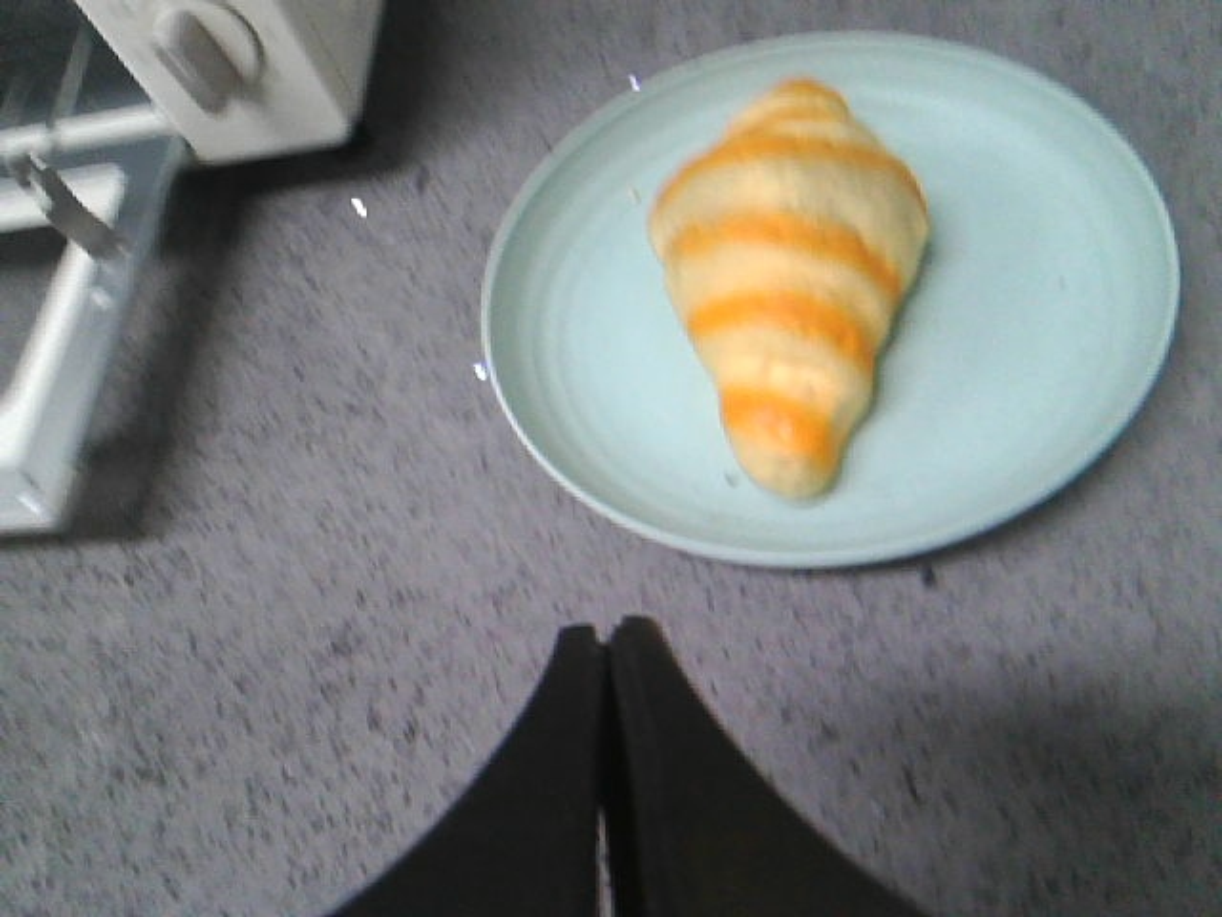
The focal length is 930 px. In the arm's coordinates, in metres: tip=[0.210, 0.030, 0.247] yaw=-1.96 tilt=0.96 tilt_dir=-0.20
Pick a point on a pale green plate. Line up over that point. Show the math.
Pale green plate: pixel (1032, 423)
Where the gripper would land: (774, 858)
Gap right in the image ≈ 0.086 m
Gap up in the image ≈ 0.107 m
Image right, in the arm's axes = (cos(yaw), sin(yaw)) = (cos(-1.96), sin(-1.96)) = (-0.379, -0.925)
Image up, in the arm's axes = (-sin(yaw), cos(yaw)) = (0.925, -0.379)
Move = gap right × image right + gap up × image up = 0.086 × (-0.379, -0.925) + 0.107 × (0.925, -0.379) = (0.066, -0.120) m
Target = tip + move = (0.210, 0.030) + (0.066, -0.120) = (0.276, -0.090) m
Length of the move = √(0.066² + (-0.120)²) = 0.137 m
Lined up to begin with (within 0.02 m)? 0.137 ≥ 0.02, so no
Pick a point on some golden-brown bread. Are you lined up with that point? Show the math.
Golden-brown bread: pixel (793, 287)
Where the gripper would land: (774, 858)
Gap right in the image ≈ 0.029 m
Gap up in the image ≈ 0.138 m
Image right, in the arm's axes = (cos(yaw), sin(yaw)) = (cos(-1.96), sin(-1.96)) = (-0.379, -0.925)
Image up, in the arm's axes = (-sin(yaw), cos(yaw)) = (0.925, -0.379)
Move = gap right × image right + gap up × image up = 0.029 × (-0.379, -0.925) + 0.138 × (0.925, -0.379) = (0.117, -0.079) m
Target = tip + move = (0.210, 0.030) + (0.117, -0.079) = (0.327, -0.049) m
Length of the move = √(0.117² + (-0.079)²) = 0.141 m
Lined up (within 0.02 m)? 0.141 ≥ 0.02, so no
